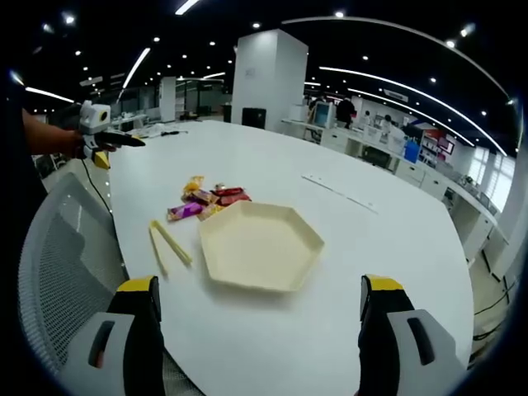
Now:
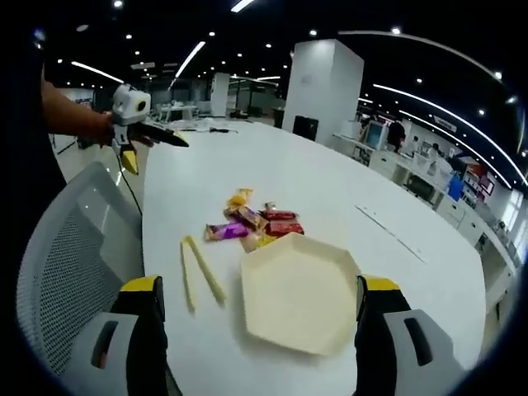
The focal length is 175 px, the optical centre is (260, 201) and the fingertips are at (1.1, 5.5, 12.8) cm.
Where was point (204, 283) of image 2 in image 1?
[173, 255]
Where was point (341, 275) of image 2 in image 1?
[290, 230]
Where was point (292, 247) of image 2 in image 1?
[242, 213]
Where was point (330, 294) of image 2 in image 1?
[282, 245]
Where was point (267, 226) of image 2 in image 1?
[218, 201]
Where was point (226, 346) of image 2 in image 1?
[198, 297]
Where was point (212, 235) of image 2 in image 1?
[173, 216]
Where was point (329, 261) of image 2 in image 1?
[278, 219]
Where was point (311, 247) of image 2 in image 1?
[259, 210]
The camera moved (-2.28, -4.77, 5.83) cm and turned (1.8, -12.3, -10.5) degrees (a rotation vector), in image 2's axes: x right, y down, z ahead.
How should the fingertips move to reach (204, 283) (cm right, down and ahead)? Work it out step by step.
Same point in image 1: (173, 255)
Lens distortion: too large to triangulate
Depth by eye ≈ 23.3 cm
Right of the camera ≈ -8.5 cm
Down from the camera ≈ 12.4 cm
Offset = (right, down, depth) - fingertips = (-8.5, 12.4, 23.3) - (1.1, 5.5, 12.8) = (-9.6, 6.9, 10.5) cm
Is that point where the fingertips would close? no
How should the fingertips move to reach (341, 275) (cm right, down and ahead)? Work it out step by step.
Same point in image 1: (290, 230)
Lens distortion: too large to triangulate
Depth by eye ≈ 26.6 cm
Right of the camera ≈ 14.2 cm
Down from the camera ≈ 13.2 cm
Offset = (right, down, depth) - fingertips = (14.2, 13.2, 26.6) - (1.1, 5.5, 12.8) = (13.1, 7.7, 13.8) cm
Is that point where the fingertips would close? no
